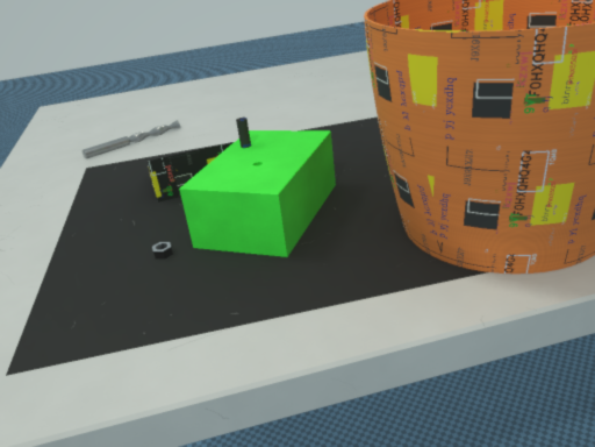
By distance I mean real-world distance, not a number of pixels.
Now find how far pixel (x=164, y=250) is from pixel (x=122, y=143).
271 mm
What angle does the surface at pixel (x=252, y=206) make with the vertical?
0 deg
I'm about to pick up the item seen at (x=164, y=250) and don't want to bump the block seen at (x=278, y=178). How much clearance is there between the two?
15 mm
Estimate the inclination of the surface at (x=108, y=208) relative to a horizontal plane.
0 deg
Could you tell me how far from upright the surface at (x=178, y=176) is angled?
0 deg
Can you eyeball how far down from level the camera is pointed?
28 deg
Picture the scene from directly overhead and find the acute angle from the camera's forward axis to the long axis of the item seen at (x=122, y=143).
56 deg
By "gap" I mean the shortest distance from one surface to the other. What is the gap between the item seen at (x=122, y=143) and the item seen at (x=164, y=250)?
249 mm
